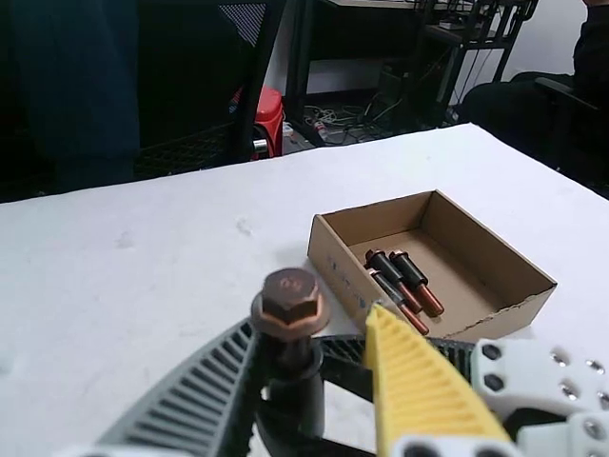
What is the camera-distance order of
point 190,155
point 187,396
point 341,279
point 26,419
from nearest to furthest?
1. point 187,396
2. point 26,419
3. point 341,279
4. point 190,155

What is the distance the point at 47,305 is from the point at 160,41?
48.6cm

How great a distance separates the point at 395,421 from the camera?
0.267 feet

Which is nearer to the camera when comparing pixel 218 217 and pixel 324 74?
pixel 218 217

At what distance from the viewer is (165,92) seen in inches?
30.13

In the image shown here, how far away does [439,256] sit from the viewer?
541 millimetres

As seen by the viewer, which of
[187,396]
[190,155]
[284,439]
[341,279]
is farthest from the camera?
[190,155]

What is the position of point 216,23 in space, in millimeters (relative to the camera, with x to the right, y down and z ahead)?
(-155, -360, 745)

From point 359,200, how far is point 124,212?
0.991 feet

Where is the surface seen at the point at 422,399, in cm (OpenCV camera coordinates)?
(2.3, 3.4, 8.7)

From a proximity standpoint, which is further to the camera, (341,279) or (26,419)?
(341,279)

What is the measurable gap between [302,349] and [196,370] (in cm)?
3.2

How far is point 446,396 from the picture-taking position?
0.288ft

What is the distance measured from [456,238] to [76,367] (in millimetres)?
426

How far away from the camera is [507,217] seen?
0.631 m

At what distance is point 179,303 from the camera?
0.405 meters

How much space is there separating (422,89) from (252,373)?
8.558 feet

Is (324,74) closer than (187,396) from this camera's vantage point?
No

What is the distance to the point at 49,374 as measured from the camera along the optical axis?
34.3cm

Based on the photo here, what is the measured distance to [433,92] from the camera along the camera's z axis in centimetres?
243.5

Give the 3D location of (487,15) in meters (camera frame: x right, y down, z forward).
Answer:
(0.893, -1.063, 2.119)

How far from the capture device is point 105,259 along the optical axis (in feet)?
1.459

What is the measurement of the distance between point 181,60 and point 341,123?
1927mm
